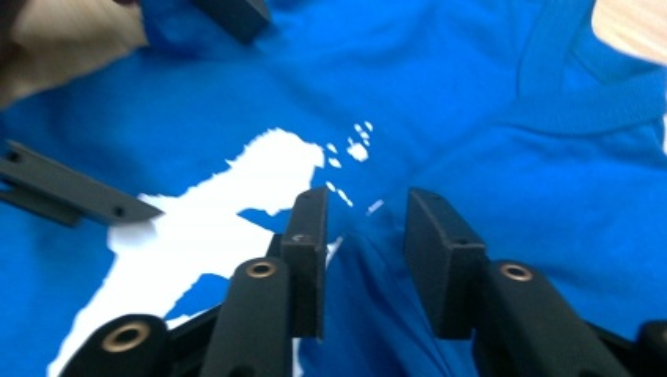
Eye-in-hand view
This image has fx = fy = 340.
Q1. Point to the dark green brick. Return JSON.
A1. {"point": null}

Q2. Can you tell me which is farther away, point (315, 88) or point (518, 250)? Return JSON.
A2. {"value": "point (315, 88)"}

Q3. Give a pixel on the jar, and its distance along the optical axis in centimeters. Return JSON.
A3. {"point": null, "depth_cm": null}

